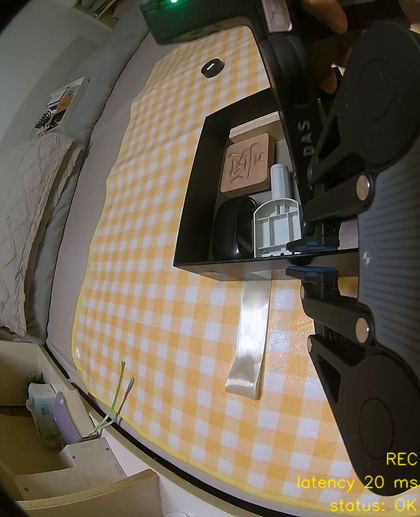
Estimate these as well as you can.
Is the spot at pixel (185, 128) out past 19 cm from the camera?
yes
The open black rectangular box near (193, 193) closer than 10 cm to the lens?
no
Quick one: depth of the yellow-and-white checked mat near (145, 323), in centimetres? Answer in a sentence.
The camera sees the yellow-and-white checked mat near (145, 323) at a depth of 32.0 cm.
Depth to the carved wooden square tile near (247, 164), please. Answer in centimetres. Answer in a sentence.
In camera coordinates, the carved wooden square tile near (247, 164) has a depth of 26.5 cm.
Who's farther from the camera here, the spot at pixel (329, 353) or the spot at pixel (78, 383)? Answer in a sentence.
For the spot at pixel (329, 353) versus the spot at pixel (78, 383), the deeper object is the spot at pixel (78, 383).
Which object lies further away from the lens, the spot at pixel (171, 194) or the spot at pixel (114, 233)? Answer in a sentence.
Out of the spot at pixel (171, 194) and the spot at pixel (114, 233), the one further from the camera is the spot at pixel (114, 233).
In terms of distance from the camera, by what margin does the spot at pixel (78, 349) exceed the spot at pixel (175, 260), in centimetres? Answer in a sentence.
The offset in depth of the spot at pixel (78, 349) relative to the spot at pixel (175, 260) is 18.4 cm.
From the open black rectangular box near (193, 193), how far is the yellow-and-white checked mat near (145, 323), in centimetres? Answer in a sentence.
The distance from the open black rectangular box near (193, 193) to the yellow-and-white checked mat near (145, 323) is 19.6 cm.
